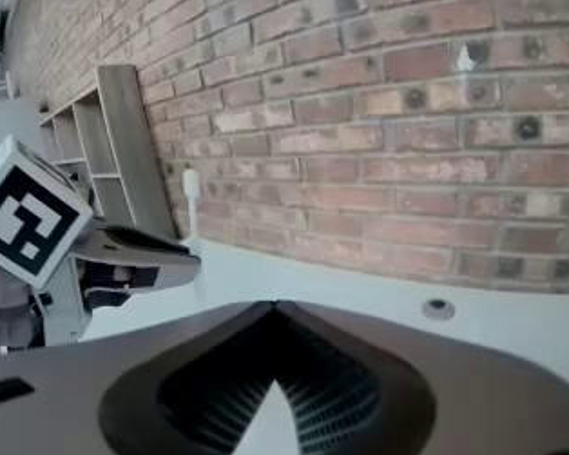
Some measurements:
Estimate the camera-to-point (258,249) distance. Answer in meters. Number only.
0.738
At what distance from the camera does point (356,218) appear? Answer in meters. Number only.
0.540
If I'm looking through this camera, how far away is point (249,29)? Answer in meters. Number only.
0.458
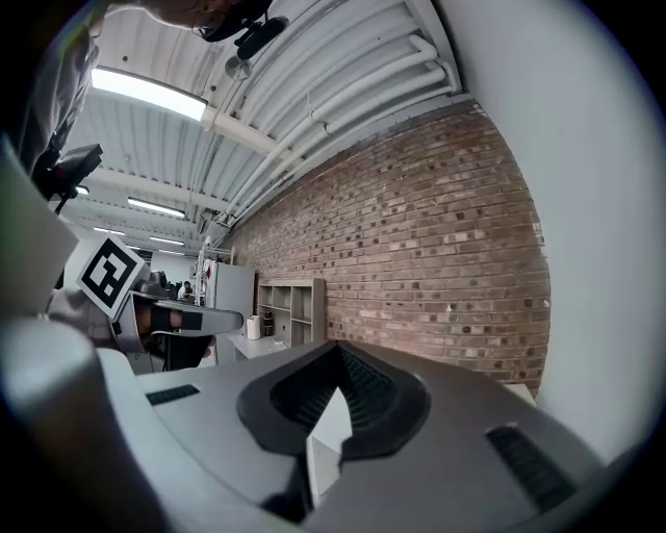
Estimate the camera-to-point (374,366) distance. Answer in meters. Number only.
0.073
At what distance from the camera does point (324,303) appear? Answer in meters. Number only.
1.196
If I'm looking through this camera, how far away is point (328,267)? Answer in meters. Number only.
1.241
